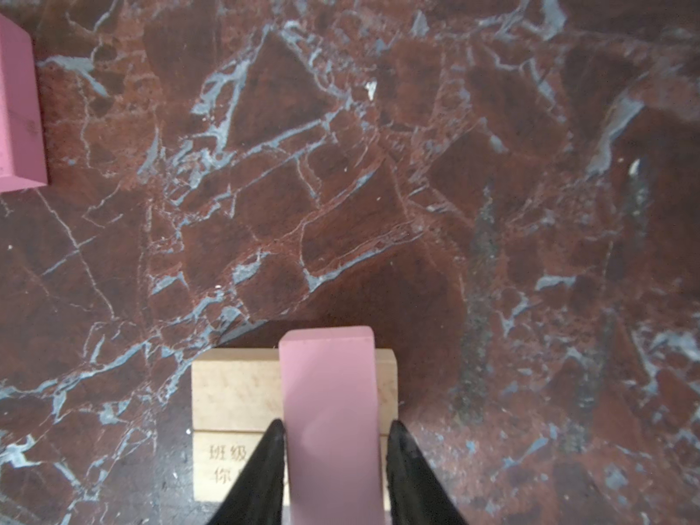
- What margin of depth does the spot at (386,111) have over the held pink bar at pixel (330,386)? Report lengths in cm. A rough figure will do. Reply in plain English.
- Compared with the held pink bar at pixel (330,386), the spot at (386,111) is farther from the lens by 3 cm.
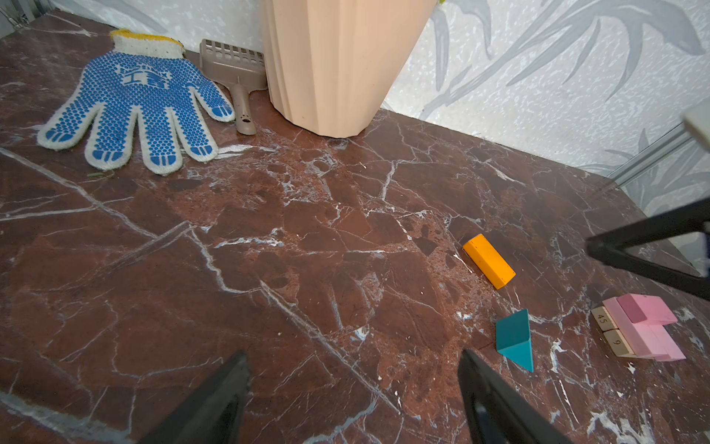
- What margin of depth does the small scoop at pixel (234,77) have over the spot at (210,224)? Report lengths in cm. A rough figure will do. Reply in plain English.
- Compared with the spot at (210,224), the small scoop at pixel (234,77) is farther from the lens by 11 cm.
